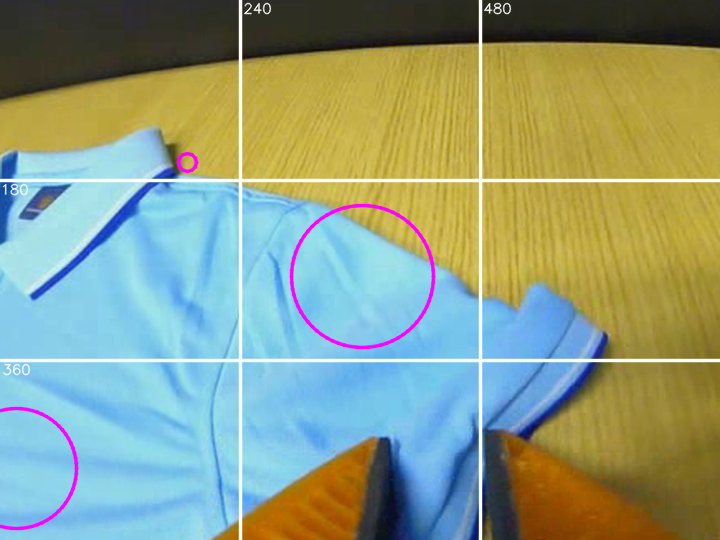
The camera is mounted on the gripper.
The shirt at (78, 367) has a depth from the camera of 0.200 m.
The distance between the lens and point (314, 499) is 0.115 m.
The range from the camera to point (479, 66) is 0.308 m.
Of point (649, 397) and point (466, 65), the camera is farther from point (466, 65).
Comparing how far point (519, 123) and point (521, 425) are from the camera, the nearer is point (521, 425).
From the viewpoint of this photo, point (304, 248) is 0.223 m away.
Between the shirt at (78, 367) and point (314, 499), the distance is 0.139 m.
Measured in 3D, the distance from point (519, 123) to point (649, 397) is 0.176 m.
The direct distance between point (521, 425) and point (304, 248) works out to 0.121 m.
